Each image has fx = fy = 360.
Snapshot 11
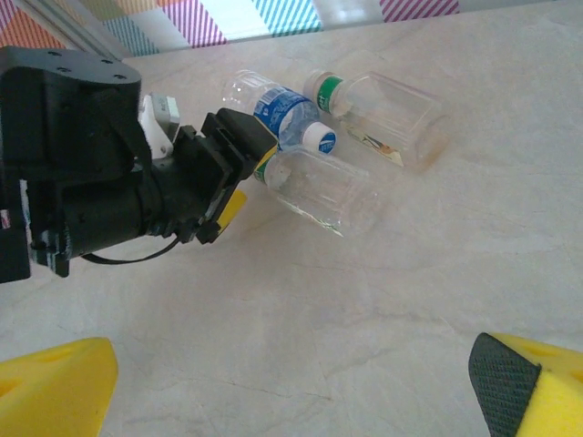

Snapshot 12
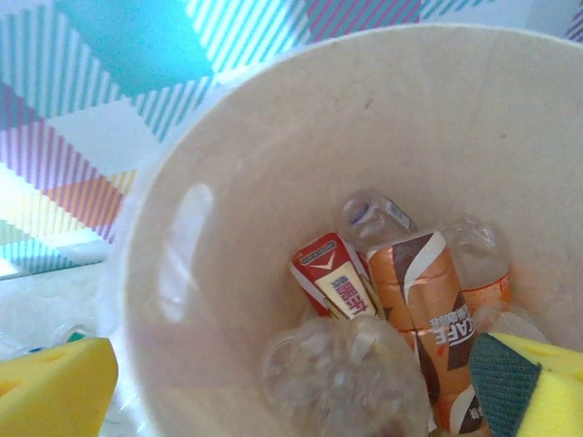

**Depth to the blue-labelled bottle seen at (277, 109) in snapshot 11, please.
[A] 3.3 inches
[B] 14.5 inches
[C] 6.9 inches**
B

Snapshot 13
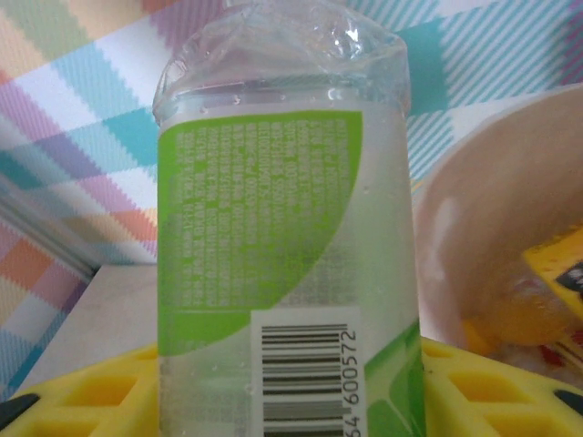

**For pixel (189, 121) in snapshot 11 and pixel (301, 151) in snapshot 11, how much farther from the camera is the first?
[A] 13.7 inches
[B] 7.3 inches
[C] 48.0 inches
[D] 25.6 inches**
B

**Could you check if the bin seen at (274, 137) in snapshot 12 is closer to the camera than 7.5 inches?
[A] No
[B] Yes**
A

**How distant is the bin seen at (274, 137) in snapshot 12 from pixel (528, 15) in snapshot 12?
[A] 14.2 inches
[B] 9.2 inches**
B

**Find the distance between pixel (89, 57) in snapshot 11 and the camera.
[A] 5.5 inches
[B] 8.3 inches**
B

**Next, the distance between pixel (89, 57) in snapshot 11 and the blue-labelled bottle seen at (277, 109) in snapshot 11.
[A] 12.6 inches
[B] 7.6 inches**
B

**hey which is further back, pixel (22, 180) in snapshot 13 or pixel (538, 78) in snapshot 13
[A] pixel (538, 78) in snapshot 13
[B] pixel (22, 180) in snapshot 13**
B

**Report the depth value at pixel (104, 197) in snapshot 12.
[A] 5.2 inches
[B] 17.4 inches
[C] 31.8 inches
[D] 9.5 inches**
B

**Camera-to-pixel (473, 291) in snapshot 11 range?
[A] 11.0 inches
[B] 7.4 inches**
A

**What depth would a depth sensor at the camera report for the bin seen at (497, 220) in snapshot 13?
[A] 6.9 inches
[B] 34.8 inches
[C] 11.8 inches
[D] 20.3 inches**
C

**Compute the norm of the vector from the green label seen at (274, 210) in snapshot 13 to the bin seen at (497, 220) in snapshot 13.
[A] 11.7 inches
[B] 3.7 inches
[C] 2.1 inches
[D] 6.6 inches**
A

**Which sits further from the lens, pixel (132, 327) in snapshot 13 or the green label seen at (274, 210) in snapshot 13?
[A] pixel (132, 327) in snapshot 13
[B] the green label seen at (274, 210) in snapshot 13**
A

